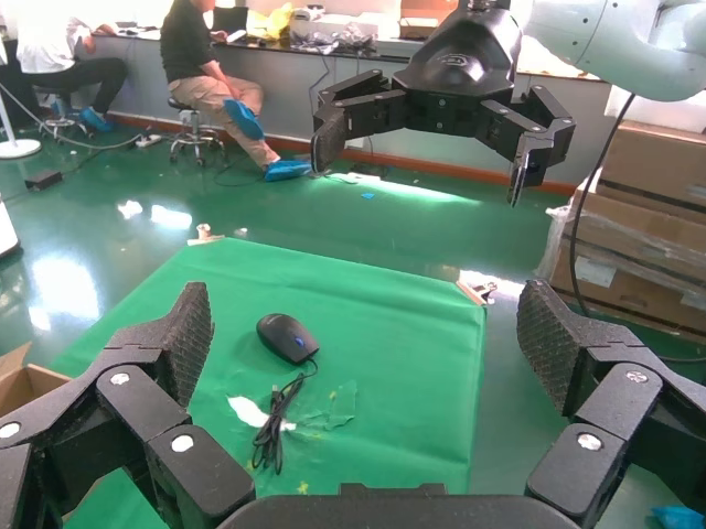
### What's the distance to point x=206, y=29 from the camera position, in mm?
Around 2703 millimeters.

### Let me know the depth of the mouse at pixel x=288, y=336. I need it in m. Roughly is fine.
Around 0.74 meters.

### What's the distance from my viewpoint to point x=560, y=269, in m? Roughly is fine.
Around 2.06 meters.

